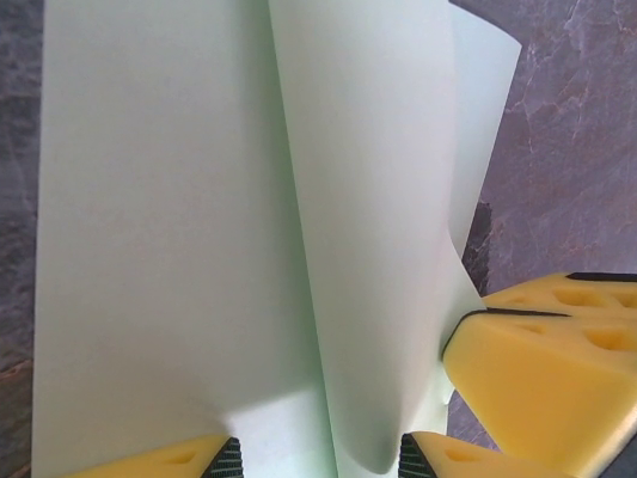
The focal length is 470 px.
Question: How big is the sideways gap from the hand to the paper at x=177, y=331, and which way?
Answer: 2.3 cm left.

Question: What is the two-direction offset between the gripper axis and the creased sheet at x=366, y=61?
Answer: 0.8 cm right, then 7.1 cm up.

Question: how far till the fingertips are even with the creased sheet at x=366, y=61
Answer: 1.8 cm.

